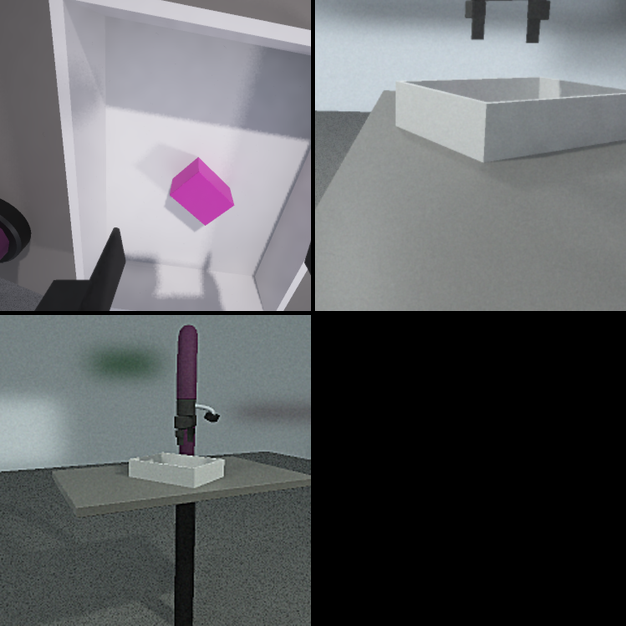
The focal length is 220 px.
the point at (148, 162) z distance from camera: 8.9 in
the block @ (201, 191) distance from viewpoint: 7.6 in
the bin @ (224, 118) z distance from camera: 7.7 in
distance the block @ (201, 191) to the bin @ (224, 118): 2.7 in
